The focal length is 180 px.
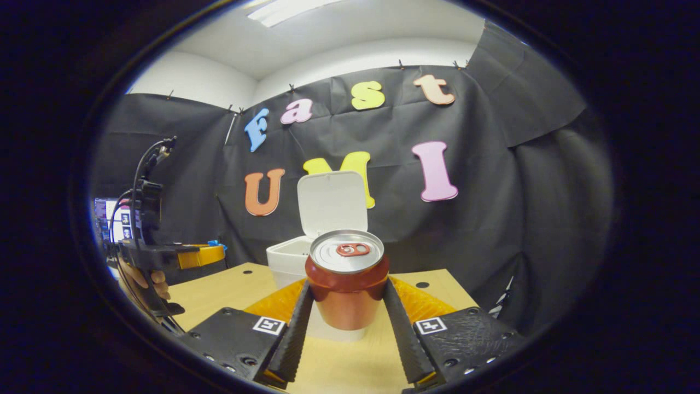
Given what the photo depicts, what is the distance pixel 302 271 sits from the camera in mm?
286

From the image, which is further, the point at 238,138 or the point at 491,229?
the point at 238,138

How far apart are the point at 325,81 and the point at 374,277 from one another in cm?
126.7

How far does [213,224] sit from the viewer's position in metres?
0.900

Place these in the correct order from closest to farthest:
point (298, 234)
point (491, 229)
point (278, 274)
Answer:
point (278, 274) < point (491, 229) < point (298, 234)

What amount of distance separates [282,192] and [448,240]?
870 millimetres

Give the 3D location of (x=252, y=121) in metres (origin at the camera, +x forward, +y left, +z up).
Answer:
(1.006, 0.730, 0.676)

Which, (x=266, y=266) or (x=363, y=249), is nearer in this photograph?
(x=363, y=249)

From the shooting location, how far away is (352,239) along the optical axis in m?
0.132

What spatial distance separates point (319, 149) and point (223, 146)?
33.06 inches

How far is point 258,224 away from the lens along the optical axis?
3.029 feet

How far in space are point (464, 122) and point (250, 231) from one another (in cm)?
135.7

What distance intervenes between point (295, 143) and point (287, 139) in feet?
0.241

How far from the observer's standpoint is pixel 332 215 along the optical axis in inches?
18.32

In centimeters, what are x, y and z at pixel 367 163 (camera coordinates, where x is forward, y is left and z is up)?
(78.9, -7.1, 20.3)

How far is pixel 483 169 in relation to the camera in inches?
23.91

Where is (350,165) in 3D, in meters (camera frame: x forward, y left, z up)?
(0.810, 0.010, 0.199)

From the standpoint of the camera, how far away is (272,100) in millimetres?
994

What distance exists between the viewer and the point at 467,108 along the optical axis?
1.988 feet

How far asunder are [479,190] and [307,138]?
91.3 centimetres

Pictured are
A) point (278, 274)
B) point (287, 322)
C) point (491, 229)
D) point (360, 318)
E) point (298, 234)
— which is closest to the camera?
point (287, 322)

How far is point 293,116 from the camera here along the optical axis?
3.050 feet

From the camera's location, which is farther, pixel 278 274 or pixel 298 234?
pixel 298 234
